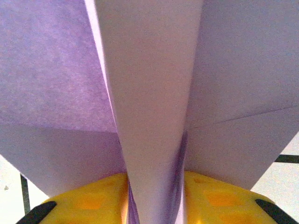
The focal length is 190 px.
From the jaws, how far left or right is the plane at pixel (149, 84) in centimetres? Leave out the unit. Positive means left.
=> 0.2
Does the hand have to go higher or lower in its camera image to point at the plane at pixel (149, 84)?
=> up
